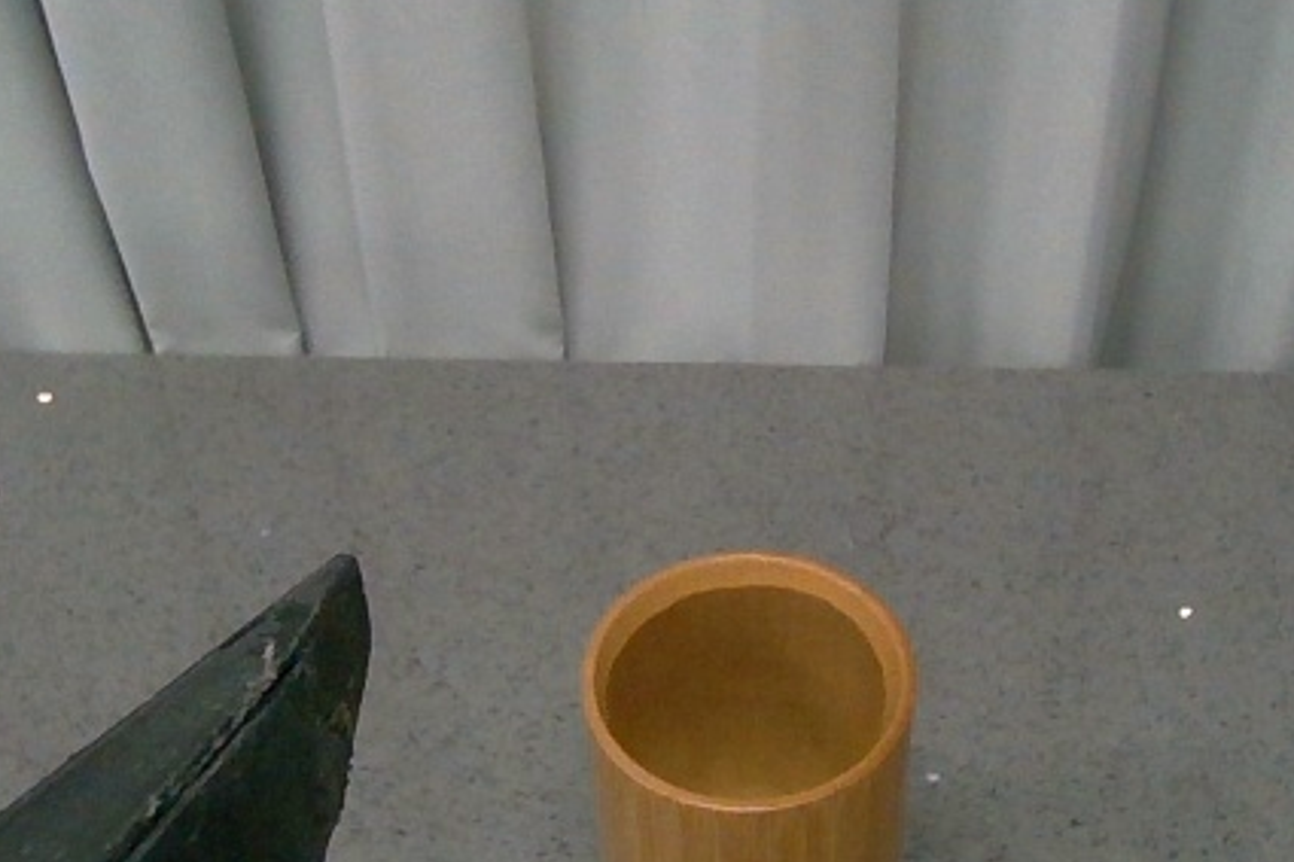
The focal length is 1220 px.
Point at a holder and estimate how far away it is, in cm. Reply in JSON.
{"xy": [747, 805], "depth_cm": 25.8}
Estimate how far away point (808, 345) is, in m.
0.637
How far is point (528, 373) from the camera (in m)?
0.629
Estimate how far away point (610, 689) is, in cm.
29.6
